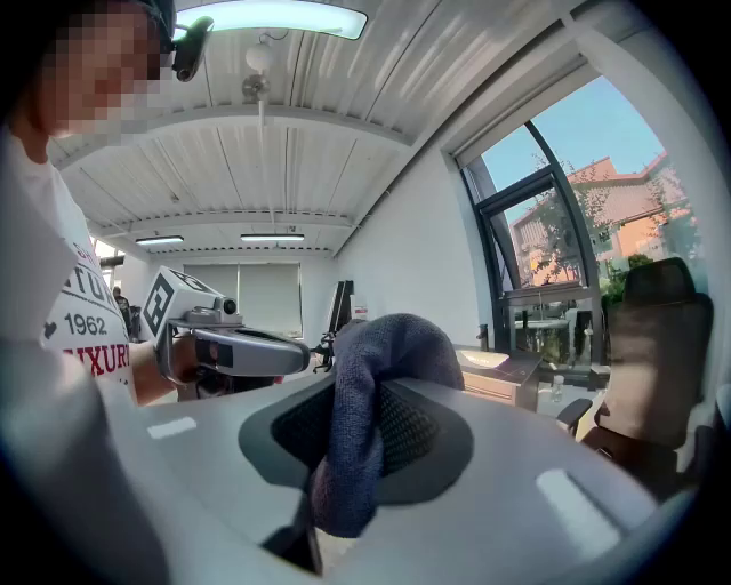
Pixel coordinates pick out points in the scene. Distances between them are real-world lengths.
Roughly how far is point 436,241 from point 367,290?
1848mm

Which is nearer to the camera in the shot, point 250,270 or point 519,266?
point 519,266

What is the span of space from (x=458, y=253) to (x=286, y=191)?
2.60 metres

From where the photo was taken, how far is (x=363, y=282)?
11.334ft

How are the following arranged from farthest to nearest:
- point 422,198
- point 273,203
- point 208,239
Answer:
point 208,239
point 273,203
point 422,198

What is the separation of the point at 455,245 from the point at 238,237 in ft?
14.64

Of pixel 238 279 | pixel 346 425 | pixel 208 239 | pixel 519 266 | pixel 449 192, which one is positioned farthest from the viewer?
pixel 238 279

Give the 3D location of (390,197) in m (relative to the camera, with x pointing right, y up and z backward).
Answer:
(0.441, 1.394, -2.435)

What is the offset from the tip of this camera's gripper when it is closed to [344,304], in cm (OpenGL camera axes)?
(-36.1, -29.3, -367.3)

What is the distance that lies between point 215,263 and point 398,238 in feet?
16.27

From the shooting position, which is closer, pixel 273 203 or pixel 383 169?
pixel 383 169

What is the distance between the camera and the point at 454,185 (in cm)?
140.1

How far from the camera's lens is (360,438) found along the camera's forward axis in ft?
0.25

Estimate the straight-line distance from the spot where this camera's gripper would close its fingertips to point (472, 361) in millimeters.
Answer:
1145

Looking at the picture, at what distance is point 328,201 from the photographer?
9.305 ft

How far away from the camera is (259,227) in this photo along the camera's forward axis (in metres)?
3.31

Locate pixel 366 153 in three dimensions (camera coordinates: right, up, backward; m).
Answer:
(0.064, 1.705, -1.862)

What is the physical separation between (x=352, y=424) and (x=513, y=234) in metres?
1.82

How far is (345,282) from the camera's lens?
3.92 m

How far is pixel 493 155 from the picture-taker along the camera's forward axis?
3.963ft

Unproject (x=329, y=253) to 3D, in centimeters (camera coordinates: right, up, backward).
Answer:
(-95.4, 108.1, -513.2)

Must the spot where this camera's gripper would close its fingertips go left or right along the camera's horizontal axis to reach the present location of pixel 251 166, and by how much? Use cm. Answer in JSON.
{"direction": "left", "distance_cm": 144.0}

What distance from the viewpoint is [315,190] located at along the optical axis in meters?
2.50

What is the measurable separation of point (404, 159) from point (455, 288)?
162.7 cm

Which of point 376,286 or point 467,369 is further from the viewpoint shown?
point 376,286

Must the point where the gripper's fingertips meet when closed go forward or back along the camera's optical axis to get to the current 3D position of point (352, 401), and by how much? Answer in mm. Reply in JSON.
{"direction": "back", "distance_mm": 24}

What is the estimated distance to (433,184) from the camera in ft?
5.28
